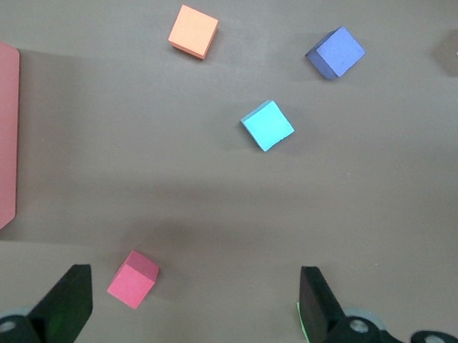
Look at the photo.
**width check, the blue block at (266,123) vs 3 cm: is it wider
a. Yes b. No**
a

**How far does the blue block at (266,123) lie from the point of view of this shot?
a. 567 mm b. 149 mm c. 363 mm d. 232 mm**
a

